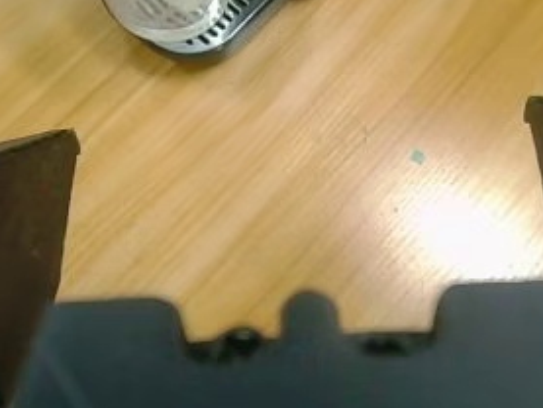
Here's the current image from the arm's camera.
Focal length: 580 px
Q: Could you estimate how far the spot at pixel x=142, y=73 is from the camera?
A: 32.2 centimetres
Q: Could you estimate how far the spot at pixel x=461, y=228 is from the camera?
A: 31.4 centimetres
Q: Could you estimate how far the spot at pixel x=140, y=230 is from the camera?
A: 30.3 centimetres
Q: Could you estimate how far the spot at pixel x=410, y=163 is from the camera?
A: 32.0 centimetres
